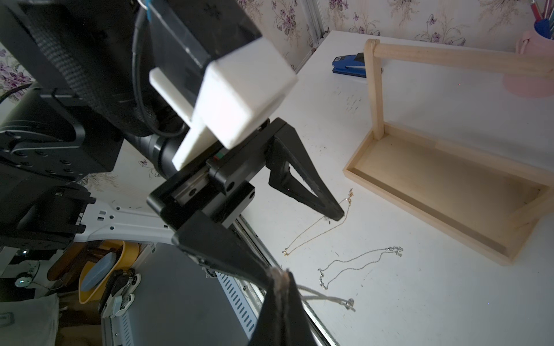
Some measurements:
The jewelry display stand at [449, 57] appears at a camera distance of 0.242 m.
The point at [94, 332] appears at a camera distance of 0.654 m.
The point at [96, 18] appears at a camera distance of 0.099 m.
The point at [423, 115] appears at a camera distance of 0.473 m.
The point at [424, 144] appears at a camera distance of 0.439 m.
